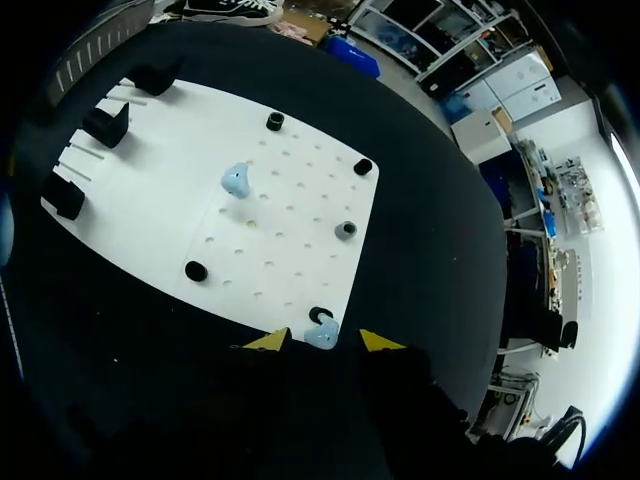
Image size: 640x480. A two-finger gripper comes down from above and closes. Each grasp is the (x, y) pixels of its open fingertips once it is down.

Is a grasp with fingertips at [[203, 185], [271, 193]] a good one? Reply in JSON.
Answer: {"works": true}

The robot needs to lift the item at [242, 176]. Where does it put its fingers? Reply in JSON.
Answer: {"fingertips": [[206, 193], [265, 195]]}

